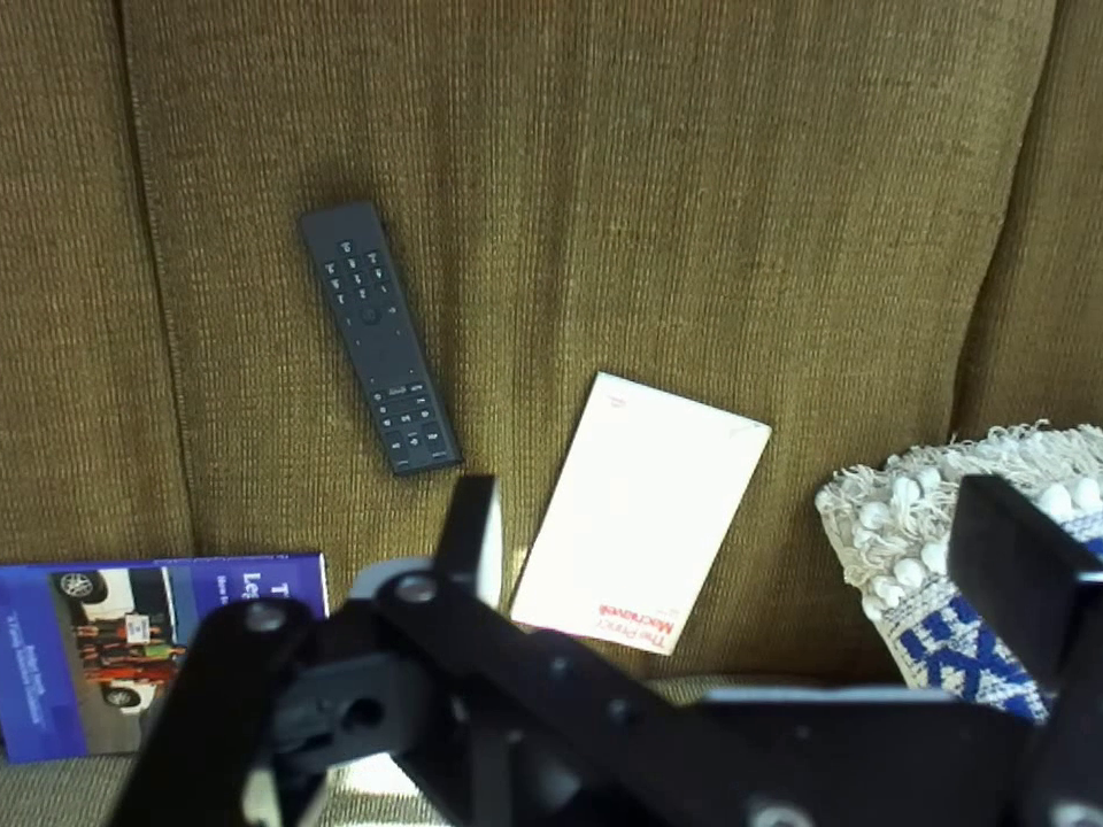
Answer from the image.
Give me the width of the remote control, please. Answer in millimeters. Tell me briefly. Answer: My estimate is 44 millimetres.
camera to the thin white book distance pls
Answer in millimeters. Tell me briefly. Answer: Roughly 581 millimetres from the viewpoint.
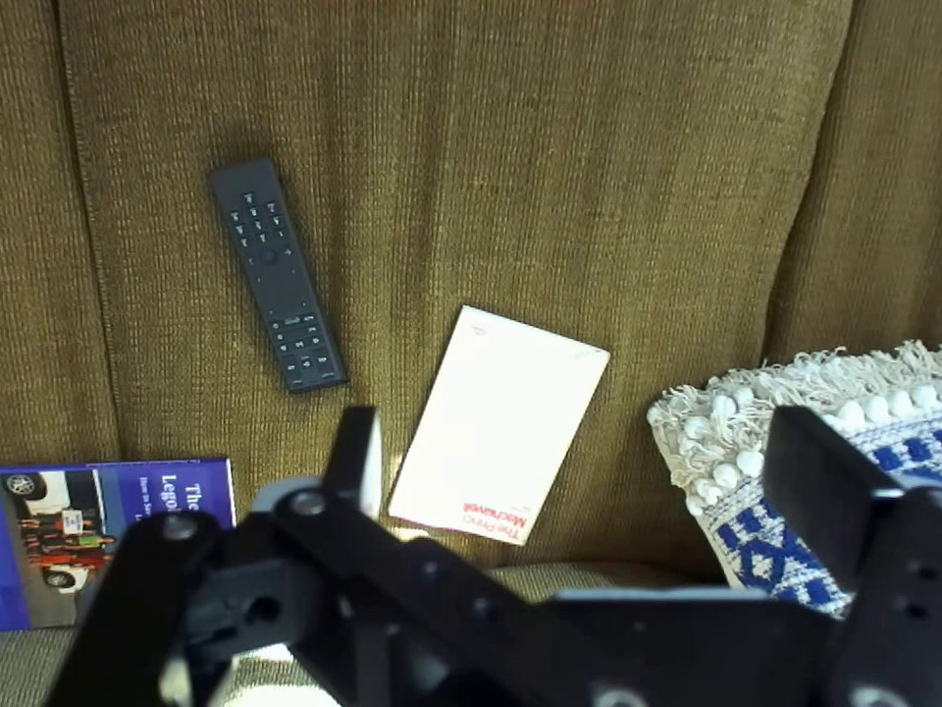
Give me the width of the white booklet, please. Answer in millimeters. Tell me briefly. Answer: My estimate is 126 millimetres.
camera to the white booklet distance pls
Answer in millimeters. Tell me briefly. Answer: Roughly 586 millimetres from the viewpoint.
